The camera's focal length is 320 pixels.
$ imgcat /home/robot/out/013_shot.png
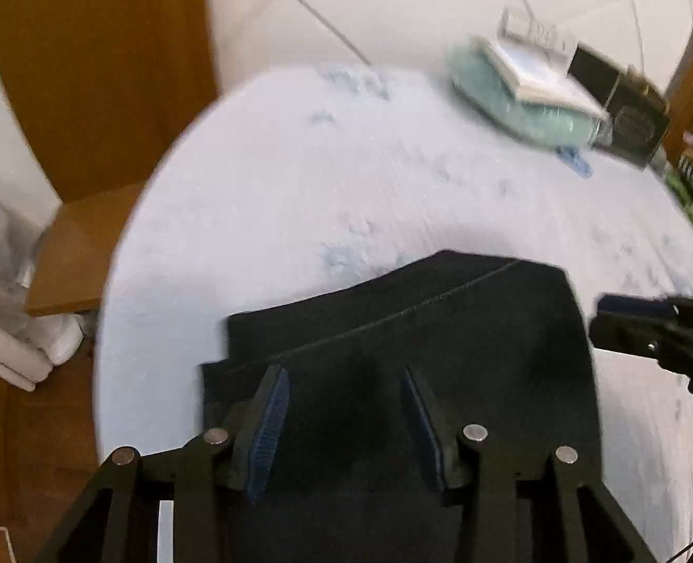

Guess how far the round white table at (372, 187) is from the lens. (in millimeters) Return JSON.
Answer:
{"estimate_mm": 292}
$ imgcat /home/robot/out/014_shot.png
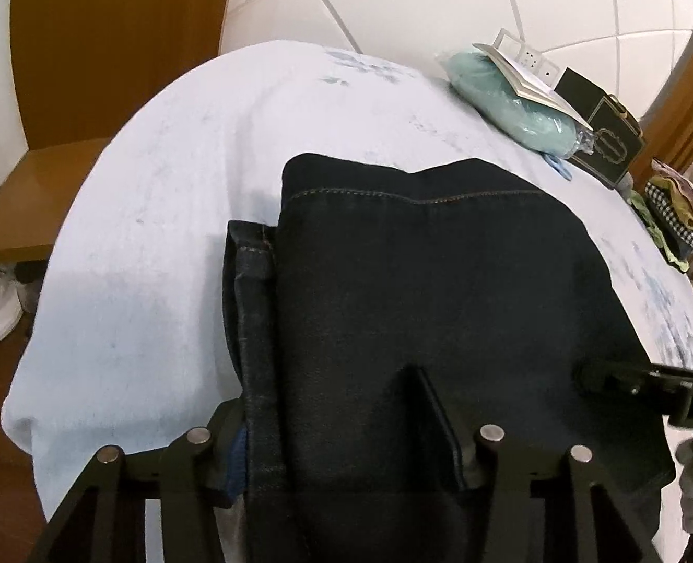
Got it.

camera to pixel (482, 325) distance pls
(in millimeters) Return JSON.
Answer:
{"estimate_mm": 147}
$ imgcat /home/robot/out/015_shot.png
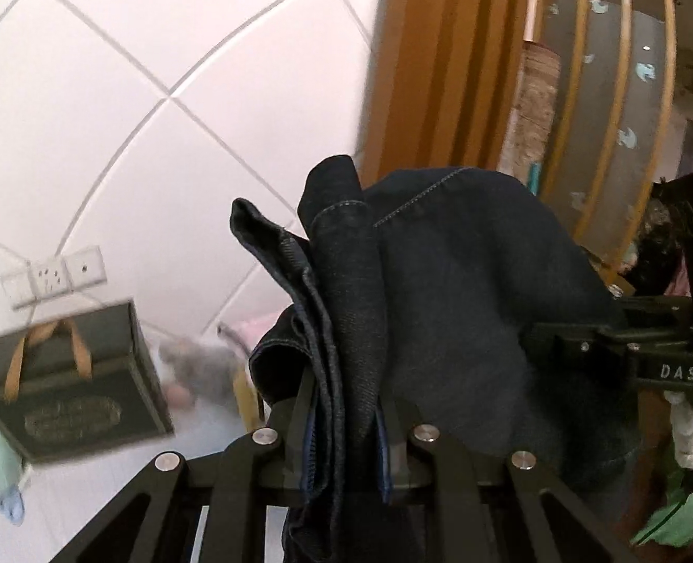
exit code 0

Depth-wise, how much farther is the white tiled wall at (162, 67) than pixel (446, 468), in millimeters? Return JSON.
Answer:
{"estimate_mm": 343}
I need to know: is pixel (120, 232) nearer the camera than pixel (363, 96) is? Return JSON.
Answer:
{"estimate": true}
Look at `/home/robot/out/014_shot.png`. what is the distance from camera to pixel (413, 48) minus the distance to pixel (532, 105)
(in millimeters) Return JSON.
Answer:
{"estimate_mm": 295}
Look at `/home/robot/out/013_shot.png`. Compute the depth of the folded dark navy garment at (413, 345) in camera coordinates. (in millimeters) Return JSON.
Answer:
{"estimate_mm": 177}
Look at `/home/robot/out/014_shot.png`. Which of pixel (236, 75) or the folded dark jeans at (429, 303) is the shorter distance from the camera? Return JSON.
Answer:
{"estimate": "folded dark jeans at (429, 303)"}
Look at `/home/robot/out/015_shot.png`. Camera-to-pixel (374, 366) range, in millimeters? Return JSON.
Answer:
{"estimate_mm": 103}
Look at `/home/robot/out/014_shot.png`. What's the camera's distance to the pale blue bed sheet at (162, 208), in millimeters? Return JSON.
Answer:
{"estimate_mm": 133}
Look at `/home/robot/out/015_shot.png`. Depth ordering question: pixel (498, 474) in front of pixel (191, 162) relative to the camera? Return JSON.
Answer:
{"estimate": true}
